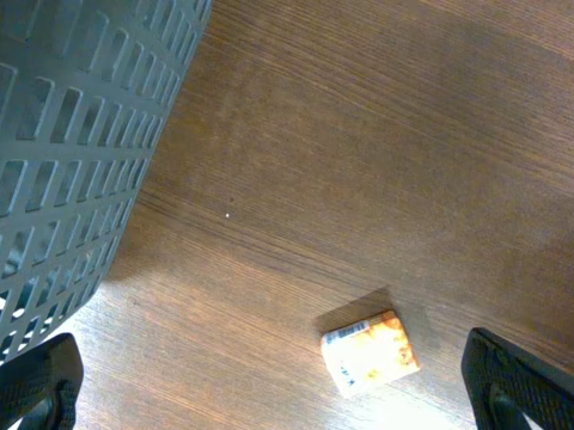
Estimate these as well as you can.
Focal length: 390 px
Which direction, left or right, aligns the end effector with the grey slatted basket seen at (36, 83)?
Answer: Left
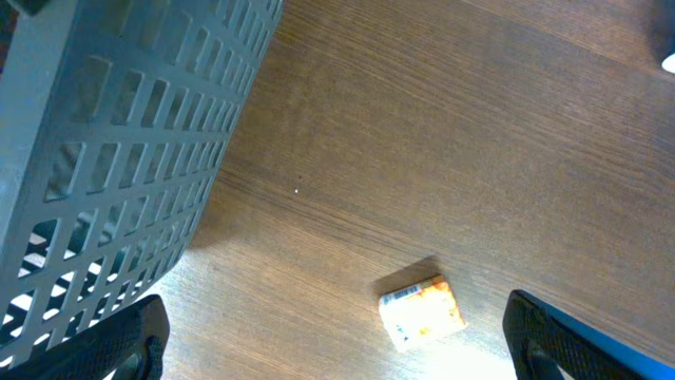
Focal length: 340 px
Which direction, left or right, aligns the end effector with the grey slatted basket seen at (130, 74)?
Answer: Left
